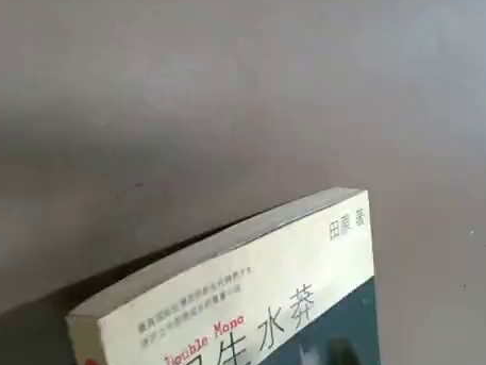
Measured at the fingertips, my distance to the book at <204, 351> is 1.4 centimeters.
